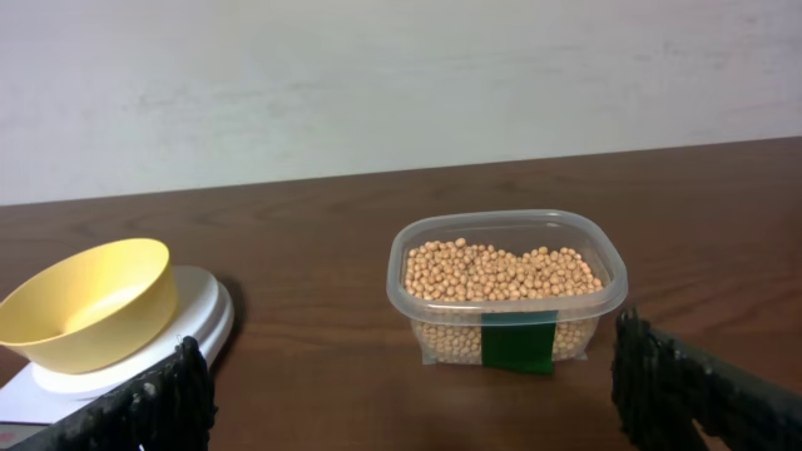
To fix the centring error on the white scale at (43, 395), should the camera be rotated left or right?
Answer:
left
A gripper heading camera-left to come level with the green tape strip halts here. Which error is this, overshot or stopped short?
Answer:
overshot
